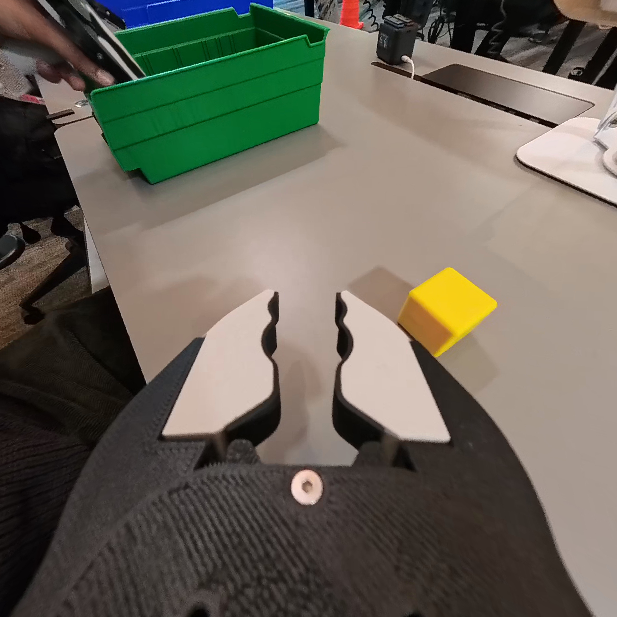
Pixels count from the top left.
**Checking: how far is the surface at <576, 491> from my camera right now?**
about 14.9 cm

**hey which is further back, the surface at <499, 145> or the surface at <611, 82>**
the surface at <611, 82>

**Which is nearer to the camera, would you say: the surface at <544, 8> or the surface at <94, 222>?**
the surface at <94, 222>

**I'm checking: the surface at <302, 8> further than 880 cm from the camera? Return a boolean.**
false

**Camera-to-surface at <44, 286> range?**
about 103.3 cm

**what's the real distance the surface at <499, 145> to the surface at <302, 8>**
about 529.9 cm

